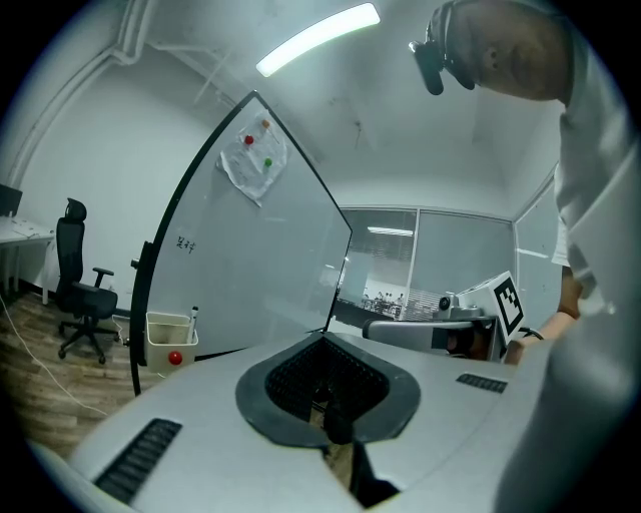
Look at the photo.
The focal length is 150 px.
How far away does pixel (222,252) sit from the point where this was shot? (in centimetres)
The camera is 40.9 centimetres from pixel (222,252).

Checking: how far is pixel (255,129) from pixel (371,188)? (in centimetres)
Straight line: 205.0 centimetres.

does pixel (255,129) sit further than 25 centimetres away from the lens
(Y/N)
Y

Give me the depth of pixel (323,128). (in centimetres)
212.5 centimetres or so.

